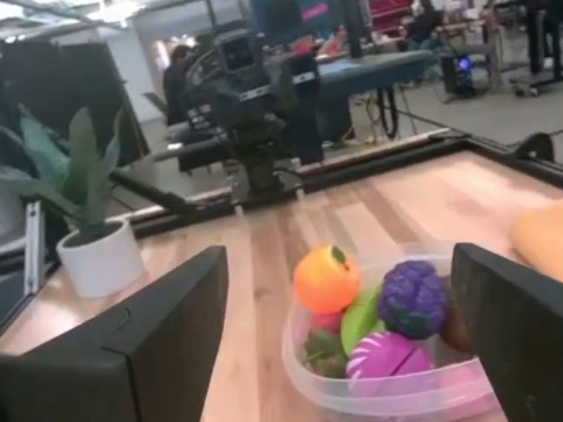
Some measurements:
How far is the orange toy fruit from the end of the gripper fingers? Report lengths in mm. No need to be exact. approx. 245 mm
